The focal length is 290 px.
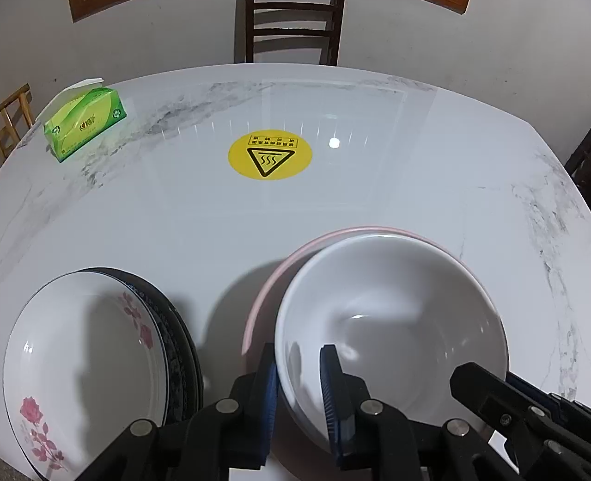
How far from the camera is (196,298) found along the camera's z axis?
0.22 m

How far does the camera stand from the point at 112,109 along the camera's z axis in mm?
354

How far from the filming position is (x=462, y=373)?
10.1 cm

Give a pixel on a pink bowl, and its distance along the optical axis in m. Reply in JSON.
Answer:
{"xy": [267, 294], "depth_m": 0.136}

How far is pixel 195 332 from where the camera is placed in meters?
0.20

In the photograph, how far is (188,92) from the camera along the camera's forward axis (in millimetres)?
427

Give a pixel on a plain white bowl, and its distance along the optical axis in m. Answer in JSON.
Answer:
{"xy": [392, 317], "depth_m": 0.157}

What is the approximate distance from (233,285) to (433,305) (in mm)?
154

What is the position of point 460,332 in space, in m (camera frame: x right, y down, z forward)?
(0.094, 0.049, 0.134)

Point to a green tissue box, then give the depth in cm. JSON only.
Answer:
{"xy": [85, 121], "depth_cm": 32.2}

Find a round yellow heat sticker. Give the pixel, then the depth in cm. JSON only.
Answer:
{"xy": [271, 154], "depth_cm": 32.5}

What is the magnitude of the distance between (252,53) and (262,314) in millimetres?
1052

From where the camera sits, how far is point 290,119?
14.73 inches

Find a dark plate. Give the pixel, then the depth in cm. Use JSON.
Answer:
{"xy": [179, 350], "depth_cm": 16.8}

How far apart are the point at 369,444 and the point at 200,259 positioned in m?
0.21

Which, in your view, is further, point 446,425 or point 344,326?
point 344,326

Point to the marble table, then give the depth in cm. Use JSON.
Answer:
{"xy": [350, 179], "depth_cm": 30.9}

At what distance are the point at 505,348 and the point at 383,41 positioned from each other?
1203mm

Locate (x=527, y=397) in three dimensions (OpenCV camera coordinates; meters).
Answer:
(0.091, 0.057, 0.069)

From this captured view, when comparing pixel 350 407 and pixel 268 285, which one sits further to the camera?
pixel 268 285

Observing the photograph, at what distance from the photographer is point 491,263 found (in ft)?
0.85

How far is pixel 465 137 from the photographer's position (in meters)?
0.41

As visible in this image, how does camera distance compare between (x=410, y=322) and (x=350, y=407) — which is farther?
(x=410, y=322)
